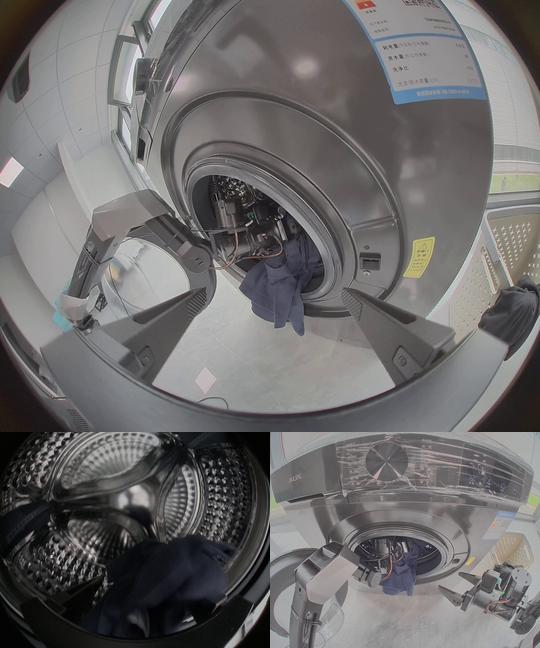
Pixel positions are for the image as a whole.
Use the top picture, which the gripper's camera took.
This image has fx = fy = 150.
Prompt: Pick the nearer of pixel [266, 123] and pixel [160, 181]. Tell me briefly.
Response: Going with pixel [266, 123].

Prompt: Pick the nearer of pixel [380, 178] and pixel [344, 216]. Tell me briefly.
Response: Going with pixel [380, 178].

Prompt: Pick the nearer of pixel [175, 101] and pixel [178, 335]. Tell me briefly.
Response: Going with pixel [178, 335].

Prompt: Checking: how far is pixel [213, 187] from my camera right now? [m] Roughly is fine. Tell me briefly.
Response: I'd estimate 0.30 m.

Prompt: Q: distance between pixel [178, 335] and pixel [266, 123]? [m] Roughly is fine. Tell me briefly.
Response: Just about 0.16 m.

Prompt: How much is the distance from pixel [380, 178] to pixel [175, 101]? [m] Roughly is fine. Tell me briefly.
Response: It comes to 0.22 m.

